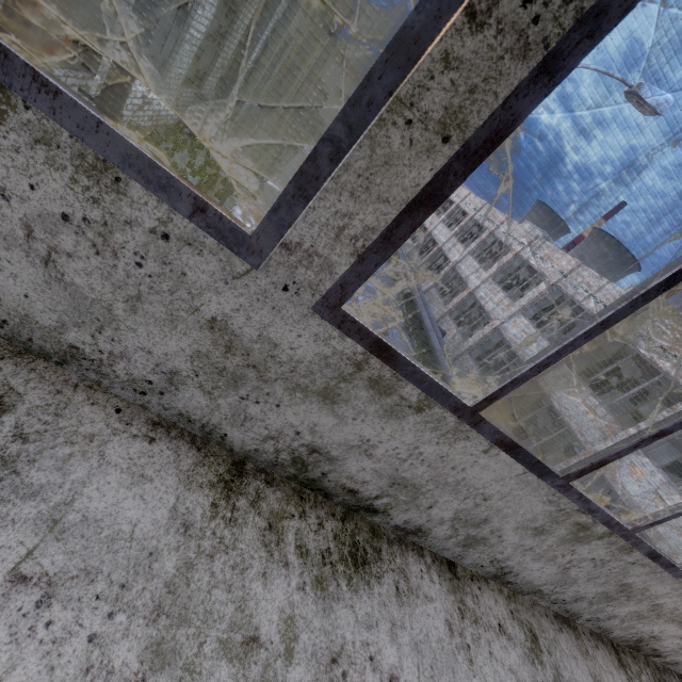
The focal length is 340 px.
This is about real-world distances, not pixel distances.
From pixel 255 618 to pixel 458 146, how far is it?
5.20 ft

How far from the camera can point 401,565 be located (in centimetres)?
178

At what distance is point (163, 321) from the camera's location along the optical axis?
1151 millimetres

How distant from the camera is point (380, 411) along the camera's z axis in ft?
4.53

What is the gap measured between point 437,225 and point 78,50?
29.2 metres

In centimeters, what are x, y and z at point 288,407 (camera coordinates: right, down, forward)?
(-21, 27, 137)

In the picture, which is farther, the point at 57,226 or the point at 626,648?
the point at 626,648

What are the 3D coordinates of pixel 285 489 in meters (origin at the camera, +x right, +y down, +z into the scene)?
(-0.26, 0.69, 1.59)

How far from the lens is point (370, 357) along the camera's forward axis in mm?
1229

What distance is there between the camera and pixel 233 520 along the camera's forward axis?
133 cm

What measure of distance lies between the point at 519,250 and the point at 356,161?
23.6m

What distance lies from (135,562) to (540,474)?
5.49ft

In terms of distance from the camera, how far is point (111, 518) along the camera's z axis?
1.08m

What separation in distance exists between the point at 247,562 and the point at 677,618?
3392 mm

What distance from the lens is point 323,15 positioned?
25.3 m

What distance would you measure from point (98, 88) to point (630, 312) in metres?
14.8

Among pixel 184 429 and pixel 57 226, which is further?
pixel 184 429

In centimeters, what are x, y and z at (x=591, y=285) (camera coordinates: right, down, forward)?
(1165, -260, 1584)

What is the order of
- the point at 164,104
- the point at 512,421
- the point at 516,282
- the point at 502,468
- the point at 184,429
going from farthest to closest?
the point at 516,282, the point at 512,421, the point at 164,104, the point at 502,468, the point at 184,429

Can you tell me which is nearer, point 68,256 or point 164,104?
point 68,256

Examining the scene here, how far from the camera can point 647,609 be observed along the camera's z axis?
2465mm

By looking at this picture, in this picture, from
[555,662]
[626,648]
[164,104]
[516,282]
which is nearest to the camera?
[555,662]

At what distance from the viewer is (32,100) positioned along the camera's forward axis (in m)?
0.81
